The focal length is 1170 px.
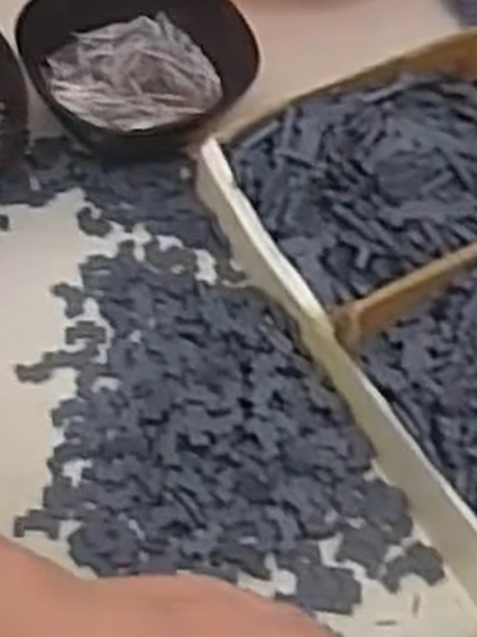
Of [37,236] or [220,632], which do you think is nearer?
[220,632]

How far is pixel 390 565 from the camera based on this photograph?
1.549ft

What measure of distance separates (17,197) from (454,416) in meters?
0.228

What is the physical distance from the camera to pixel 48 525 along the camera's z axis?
0.465 m

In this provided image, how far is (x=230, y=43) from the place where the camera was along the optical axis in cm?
58.0

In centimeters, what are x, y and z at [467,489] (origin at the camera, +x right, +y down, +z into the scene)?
(8.6, 6.4, 45.0)

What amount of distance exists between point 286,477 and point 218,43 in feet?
0.754

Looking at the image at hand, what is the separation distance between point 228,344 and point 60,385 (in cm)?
7.4

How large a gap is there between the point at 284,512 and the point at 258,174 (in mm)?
152

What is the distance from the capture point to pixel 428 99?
56.6 centimetres

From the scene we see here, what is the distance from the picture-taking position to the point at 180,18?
0.584 m

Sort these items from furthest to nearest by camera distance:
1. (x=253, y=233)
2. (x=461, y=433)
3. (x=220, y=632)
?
(x=253, y=233) > (x=461, y=433) > (x=220, y=632)

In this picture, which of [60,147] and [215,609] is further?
[60,147]

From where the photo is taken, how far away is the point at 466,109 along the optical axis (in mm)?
571

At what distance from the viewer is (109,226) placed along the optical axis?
548 mm

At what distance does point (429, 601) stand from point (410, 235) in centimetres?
15.6

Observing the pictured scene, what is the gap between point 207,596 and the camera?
38.9 centimetres

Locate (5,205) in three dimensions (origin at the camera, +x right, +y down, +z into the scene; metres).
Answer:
(-0.110, -0.053, 0.547)

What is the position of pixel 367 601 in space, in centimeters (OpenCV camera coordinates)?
(5.0, 11.0, 46.4)

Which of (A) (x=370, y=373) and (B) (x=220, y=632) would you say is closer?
(B) (x=220, y=632)

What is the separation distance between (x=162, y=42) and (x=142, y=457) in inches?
8.82

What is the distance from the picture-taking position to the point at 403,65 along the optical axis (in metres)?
0.563

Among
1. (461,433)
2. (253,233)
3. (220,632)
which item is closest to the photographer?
(220,632)
